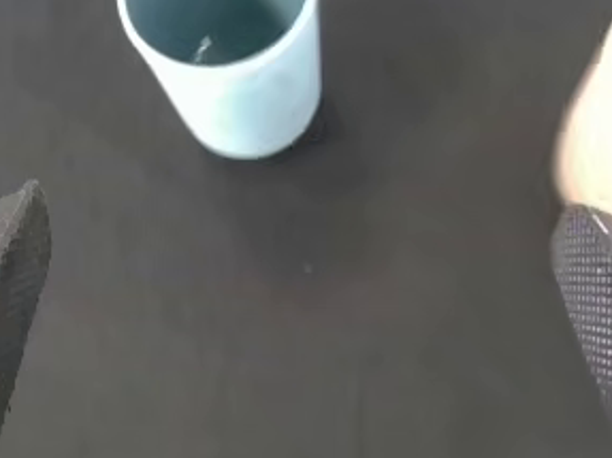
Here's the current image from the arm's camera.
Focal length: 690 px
Along the camera's viewing axis, the teal-green cup at (224, 20) is 31.9 centimetres out.
From the viewpoint of this photo, the spot at (224, 135) is 29.8 centimetres away.
The depth of the spot at (440, 339) is 31.4 centimetres.
The spot at (352, 301) is at a depth of 32.0 centimetres.
Measured from the camera, the spot at (218, 416) is 31.0 centimetres away.
From where the picture was taken, the spot at (365, 60) is about 34.7 centimetres away.
By my estimate, the spot at (160, 90) is 35.0 centimetres from the camera.
The camera sees the spot at (419, 173) at a depth of 33.3 centimetres.
